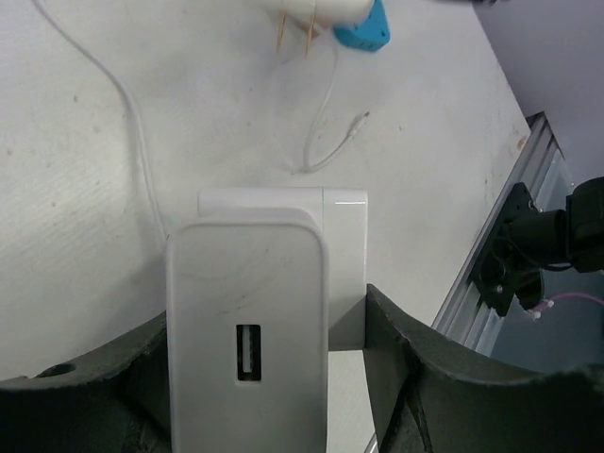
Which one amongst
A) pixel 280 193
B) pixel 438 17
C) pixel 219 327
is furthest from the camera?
pixel 438 17

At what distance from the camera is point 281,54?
11.64 inches

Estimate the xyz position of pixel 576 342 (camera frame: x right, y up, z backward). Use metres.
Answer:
(0.402, -0.169, -0.545)

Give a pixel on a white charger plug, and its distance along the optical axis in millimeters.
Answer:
(247, 312), 79 millimeters

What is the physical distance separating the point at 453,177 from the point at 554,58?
32.8 centimetres

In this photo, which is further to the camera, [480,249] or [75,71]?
[480,249]

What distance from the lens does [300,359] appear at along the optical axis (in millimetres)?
81

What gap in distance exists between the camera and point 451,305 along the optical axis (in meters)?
0.375

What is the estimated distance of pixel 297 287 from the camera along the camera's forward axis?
0.080m

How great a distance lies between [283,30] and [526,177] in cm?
42.7

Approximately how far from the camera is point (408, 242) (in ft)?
1.156

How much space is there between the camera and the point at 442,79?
0.446m

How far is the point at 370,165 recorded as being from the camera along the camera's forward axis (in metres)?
0.338

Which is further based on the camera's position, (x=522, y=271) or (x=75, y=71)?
(x=522, y=271)

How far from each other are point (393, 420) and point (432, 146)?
0.362 m

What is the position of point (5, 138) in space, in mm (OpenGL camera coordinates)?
(-148, 45, -178)

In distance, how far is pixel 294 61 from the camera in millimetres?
303

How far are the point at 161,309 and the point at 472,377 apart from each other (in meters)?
0.185
